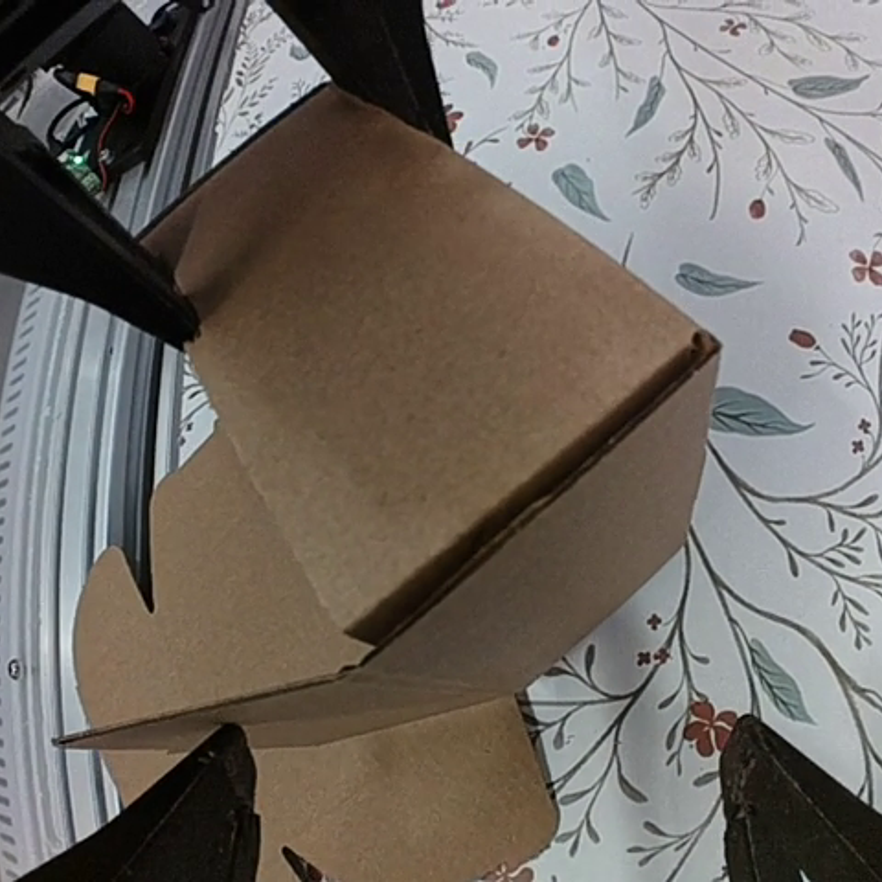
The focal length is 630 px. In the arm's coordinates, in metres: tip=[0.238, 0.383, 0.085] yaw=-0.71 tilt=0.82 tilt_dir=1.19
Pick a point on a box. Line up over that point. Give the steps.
Box: at (451, 467)
Spot straight below the gripper: (578, 710)
Error right in the picture ≈ 0.007 m (measured parallel to the ground, though from here the point appears left of the landing spot)
Error up in the picture ≈ 0.041 m
Picture right, in the arm's axes = (cos(yaw), sin(yaw)) = (cos(-0.71), sin(-0.71)) = (0.758, -0.652)
Picture up, in the arm's axes = (-sin(yaw), cos(yaw)) = (0.652, 0.758)
Move = error right × picture right + error up × picture up = 0.007 × (0.758, -0.652) + 0.041 × (0.652, 0.758) = (0.032, 0.027) m
New position = tip + move = (0.238, 0.383) + (0.032, 0.027) = (0.270, 0.410) m
Distance to move = √(0.032² + 0.027²) = 0.042 m
Lined up already (within 0.02 m)? 0.042 ≥ 0.02, so no
